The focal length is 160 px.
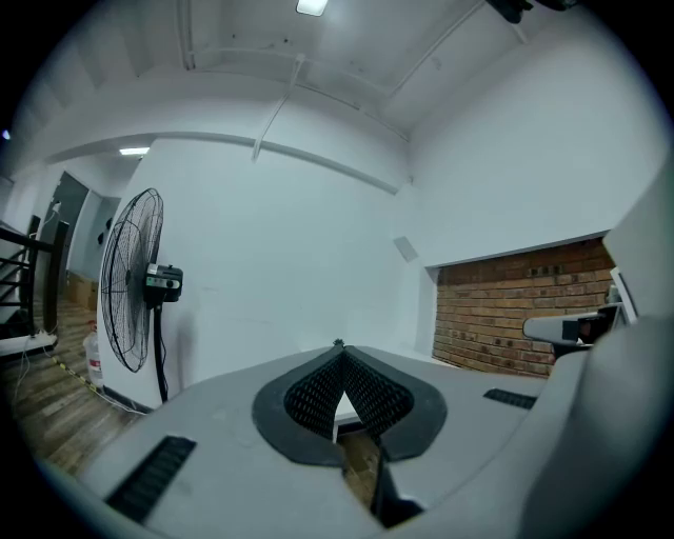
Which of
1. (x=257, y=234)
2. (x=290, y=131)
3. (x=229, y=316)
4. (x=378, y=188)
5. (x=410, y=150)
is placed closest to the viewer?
(x=229, y=316)

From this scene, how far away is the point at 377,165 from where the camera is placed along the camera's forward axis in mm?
1257

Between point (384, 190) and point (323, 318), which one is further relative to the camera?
point (384, 190)

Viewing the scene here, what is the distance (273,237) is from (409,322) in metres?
1.139

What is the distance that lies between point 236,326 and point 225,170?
3.360ft

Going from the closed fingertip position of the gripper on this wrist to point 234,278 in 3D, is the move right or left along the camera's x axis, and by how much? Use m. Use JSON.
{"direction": "left", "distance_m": 0.610}

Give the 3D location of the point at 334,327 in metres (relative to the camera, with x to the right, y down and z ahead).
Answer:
(-0.036, 0.381, 0.994)

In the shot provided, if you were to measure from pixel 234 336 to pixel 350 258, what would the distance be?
878 mm

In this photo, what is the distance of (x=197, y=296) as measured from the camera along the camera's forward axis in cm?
71.2

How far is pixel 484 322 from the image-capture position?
2.513ft

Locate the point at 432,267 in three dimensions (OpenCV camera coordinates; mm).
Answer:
(721, -10, 1143)

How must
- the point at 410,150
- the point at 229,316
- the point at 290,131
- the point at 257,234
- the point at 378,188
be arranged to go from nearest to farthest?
1. the point at 229,316
2. the point at 257,234
3. the point at 290,131
4. the point at 378,188
5. the point at 410,150

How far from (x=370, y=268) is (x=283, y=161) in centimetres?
103.0

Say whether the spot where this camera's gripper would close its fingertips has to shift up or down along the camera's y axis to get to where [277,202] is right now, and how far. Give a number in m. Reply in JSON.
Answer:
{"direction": "up", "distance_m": 0.491}

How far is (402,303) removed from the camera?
1232mm

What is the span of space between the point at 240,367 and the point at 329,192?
130.1cm

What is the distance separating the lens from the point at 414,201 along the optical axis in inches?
48.75

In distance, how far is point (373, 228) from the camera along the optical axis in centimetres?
122.0

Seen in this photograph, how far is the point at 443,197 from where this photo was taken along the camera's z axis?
1.063 m

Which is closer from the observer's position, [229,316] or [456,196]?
[229,316]

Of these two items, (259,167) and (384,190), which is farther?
(384,190)

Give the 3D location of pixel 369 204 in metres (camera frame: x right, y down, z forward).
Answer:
(0.239, -0.531, 1.242)

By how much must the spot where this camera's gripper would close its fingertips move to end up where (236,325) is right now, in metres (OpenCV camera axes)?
(-0.590, 0.266, 0.667)

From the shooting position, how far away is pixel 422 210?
125.2 cm

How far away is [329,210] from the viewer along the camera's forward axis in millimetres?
1096

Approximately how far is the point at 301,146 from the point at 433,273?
4.693 ft

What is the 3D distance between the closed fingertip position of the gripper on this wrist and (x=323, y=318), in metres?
0.912
